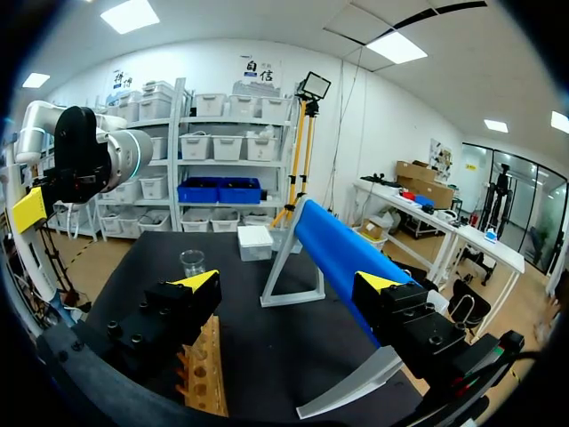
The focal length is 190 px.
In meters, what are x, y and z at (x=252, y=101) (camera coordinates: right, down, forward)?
(-0.351, -1.025, 1.588)

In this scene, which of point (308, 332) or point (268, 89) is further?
point (268, 89)

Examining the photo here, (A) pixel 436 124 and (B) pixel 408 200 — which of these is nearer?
(B) pixel 408 200

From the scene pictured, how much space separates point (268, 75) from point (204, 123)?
101.0cm

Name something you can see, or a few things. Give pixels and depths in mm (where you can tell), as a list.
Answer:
- beaker [192, 261]
- blue bar [342, 258]: 209 mm

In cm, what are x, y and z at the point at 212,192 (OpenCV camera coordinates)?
(-72.2, -14.6, 169.7)

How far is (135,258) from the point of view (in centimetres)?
46.0

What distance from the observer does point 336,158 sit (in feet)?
8.425

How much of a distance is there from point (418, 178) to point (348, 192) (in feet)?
4.472

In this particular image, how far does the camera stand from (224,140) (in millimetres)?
1544

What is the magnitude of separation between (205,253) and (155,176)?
170.4cm

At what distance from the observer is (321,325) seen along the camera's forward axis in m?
0.360

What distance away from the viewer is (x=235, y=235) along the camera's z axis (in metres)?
0.732

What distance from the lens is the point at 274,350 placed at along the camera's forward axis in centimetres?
28.7

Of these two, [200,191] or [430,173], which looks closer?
[200,191]

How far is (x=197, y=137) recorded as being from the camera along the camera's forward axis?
4.819 feet

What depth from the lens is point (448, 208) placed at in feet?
8.085

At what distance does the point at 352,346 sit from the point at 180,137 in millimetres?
1834
